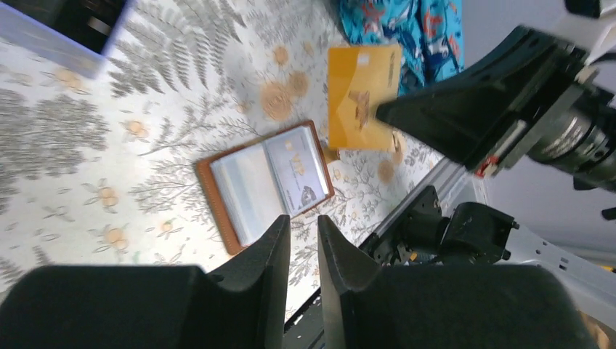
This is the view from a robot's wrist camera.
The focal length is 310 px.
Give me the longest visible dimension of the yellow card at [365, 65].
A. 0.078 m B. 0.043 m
A
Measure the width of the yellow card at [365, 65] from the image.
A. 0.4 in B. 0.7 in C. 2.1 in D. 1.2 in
C
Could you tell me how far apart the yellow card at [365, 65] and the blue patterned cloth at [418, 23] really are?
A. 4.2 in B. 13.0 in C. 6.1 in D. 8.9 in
B
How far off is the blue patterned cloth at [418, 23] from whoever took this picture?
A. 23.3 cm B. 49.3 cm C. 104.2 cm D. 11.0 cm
B
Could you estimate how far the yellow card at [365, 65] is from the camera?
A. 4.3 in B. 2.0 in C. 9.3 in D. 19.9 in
C
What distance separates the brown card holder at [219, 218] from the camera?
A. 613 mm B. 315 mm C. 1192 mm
B
